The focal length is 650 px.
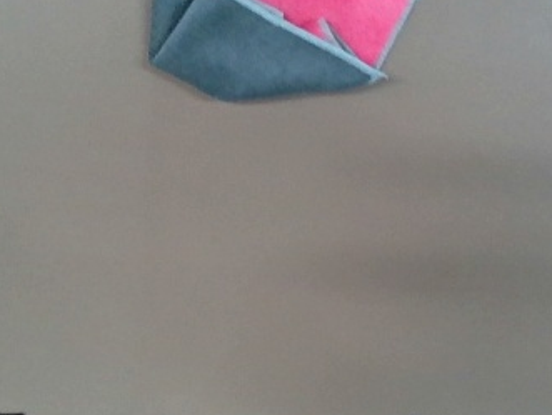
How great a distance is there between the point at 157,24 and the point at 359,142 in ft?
0.637

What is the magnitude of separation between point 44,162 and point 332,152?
24.7cm

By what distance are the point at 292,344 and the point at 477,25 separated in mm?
327

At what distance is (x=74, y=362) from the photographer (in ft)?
1.983

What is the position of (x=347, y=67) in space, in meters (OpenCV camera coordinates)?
(0.057, -0.113, 0.518)

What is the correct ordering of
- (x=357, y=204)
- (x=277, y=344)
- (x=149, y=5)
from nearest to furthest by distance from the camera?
(x=149, y=5) < (x=357, y=204) < (x=277, y=344)

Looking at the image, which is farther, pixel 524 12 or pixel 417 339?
pixel 417 339

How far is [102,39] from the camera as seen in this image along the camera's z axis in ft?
1.701

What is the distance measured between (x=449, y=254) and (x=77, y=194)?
0.336 m

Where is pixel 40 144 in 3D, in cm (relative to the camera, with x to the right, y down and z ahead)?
(-19.9, -5.4, 54.0)

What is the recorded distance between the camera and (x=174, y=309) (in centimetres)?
59.3

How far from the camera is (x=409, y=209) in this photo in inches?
22.69

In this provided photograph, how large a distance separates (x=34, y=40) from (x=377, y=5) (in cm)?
27.9

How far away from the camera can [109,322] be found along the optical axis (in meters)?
0.594

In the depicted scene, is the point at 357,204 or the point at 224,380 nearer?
the point at 357,204

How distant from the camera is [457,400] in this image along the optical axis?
2.101 feet

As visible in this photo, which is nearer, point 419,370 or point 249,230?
point 249,230

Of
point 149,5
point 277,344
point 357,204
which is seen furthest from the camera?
point 277,344

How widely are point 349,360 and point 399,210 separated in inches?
6.10

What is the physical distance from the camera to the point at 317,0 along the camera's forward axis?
0.511 m

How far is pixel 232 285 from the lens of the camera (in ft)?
1.933

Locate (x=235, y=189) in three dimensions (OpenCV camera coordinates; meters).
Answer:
(-0.035, -0.016, 0.563)

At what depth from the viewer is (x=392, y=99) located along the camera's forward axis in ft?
1.793
